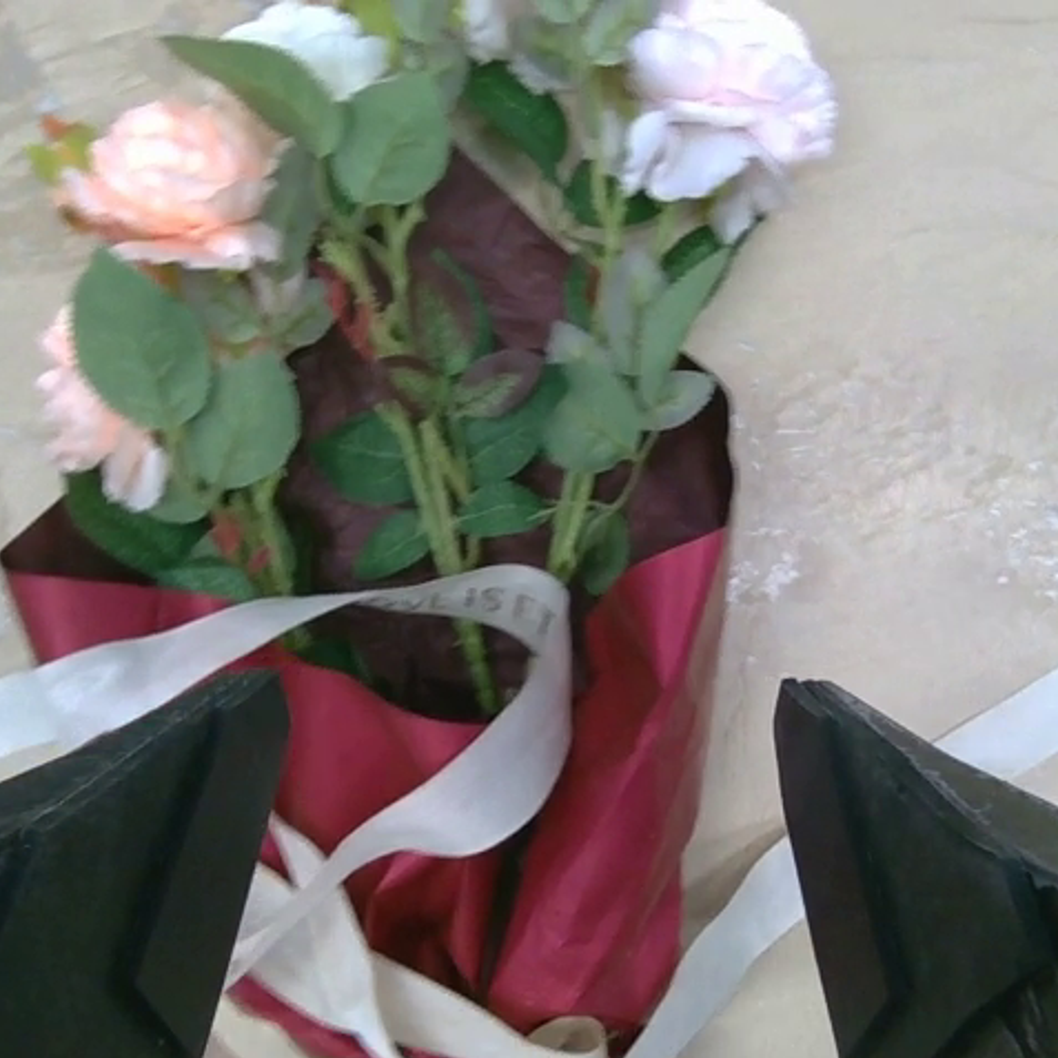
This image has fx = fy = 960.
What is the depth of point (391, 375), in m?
0.29
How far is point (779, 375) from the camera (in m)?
0.33
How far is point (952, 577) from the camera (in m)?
0.33
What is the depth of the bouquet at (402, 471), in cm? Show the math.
True span ≈ 20.6 cm
Endpoints: (45, 405), (723, 532)
Span in the image = √((723 − 45)² + (532 − 405)²) = 690 px
Distance from the camera = focal length × true span / span in the image = 960 × 20.6 / 690 = 28.7 cm
